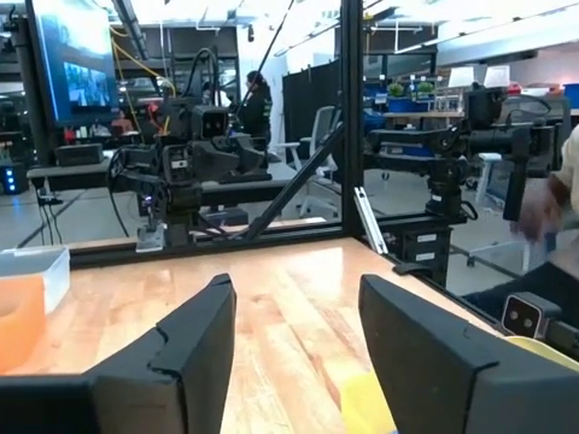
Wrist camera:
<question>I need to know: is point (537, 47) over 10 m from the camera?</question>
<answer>No.</answer>
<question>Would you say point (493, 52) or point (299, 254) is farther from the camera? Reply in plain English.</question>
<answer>Point (493, 52) is more distant.</answer>
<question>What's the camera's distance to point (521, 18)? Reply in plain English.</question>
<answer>Roughly 4.62 m.</answer>
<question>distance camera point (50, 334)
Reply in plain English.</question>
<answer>0.48 m or so.</answer>
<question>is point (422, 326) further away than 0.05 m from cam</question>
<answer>Yes.</answer>
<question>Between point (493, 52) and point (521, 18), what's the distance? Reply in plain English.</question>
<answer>Approximately 0.41 m.</answer>
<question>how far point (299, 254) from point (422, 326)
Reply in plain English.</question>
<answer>I'd say 0.67 m.</answer>
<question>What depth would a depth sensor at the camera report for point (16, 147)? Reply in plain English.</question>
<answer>Close to 4.67 m.</answer>
